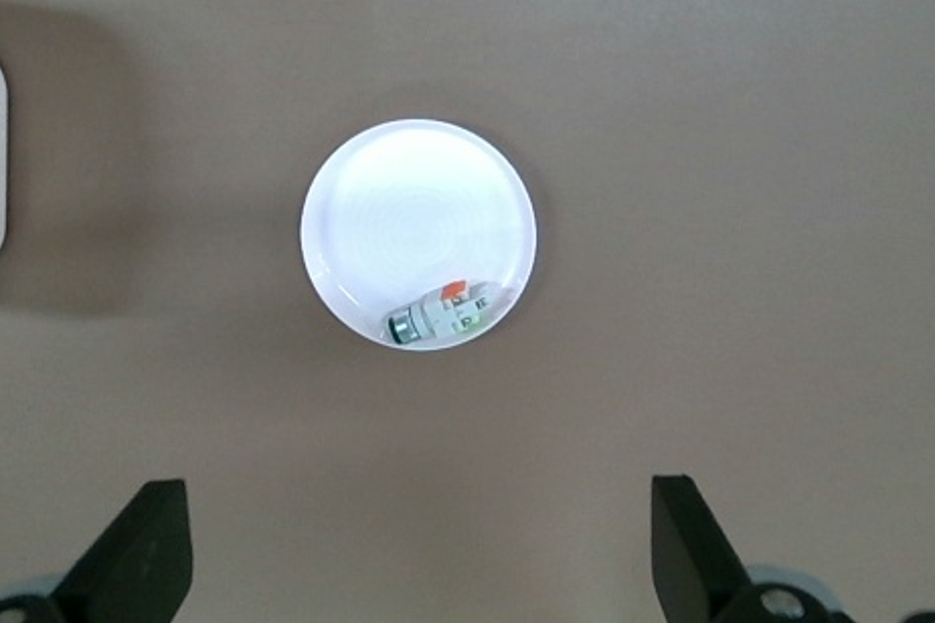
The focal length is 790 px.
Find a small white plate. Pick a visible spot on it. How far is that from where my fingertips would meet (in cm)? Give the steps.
Where the fingertips would meet: at (420, 490), depth ~ 16.4 cm
Small white plate: at (415, 207), depth ~ 62.0 cm
Ahead = object depth - fingertip depth = 62.0 - 16.4 = 45.6 cm
Right of the fingertips ~ -3.4 cm
Down from the fingertips ~ -5.8 cm
Total distance = sqrt(ahead**2 + right**2 + down**2) = sqrt(45.6**2 + (-3.4)**2 + (-5.8)**2) = 46.1 cm
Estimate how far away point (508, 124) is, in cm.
61.4
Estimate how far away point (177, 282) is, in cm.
64.7
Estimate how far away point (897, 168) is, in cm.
60.6
